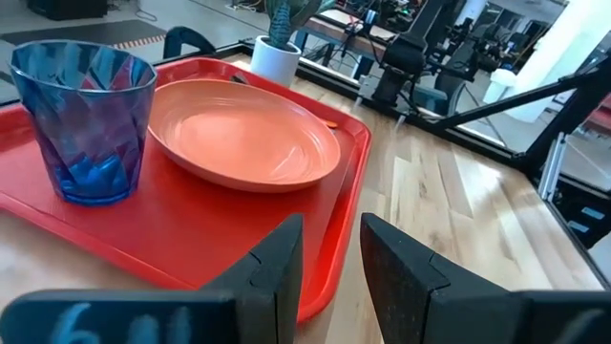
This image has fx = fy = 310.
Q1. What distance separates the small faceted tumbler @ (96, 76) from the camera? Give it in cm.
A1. The camera is 25.7 cm from the small faceted tumbler @ (96, 76).

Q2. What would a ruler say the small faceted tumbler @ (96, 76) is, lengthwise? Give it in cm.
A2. Estimated 12.5 cm.

